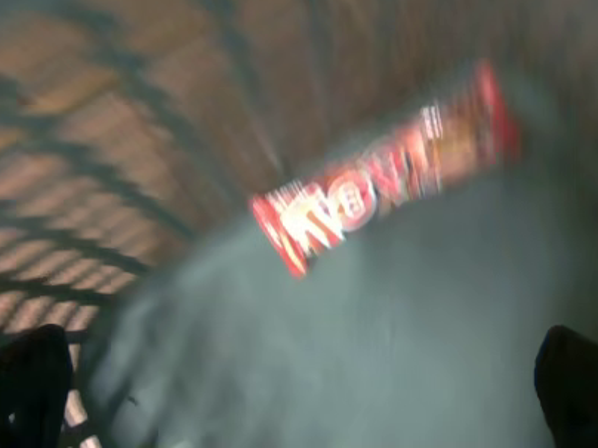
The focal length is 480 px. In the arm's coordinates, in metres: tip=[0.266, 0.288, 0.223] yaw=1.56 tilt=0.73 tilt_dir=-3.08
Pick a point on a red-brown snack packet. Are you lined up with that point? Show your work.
Red-brown snack packet: pixel (456, 138)
Going straight down, the gripper lands at: (324, 326)
Gap right in the picture ≈ 0.088 m
Gap up in the picture ≈ 0.119 m
Picture right, in the arm's axes = (cos(yaw), sin(yaw)) = (cos(1.56), sin(1.56)) = (0.011, 1.000)
Picture up, in the arm's axes = (-sin(yaw), cos(yaw)) = (-1.000, 0.011)
Move = gap right · picture right + gap up · picture up = 0.088 · (0.011, 1.000) + 0.119 · (-1.000, 0.011) = (-0.118, 0.089) m
New position = tip + move = (0.266, 0.288) + (-0.118, 0.089) = (0.148, 0.377) m
Length of the move = √((-0.118)² + 0.089²) = 0.148 m
Lined up (within 0.02 m)? 0.148 ≥ 0.02, so no
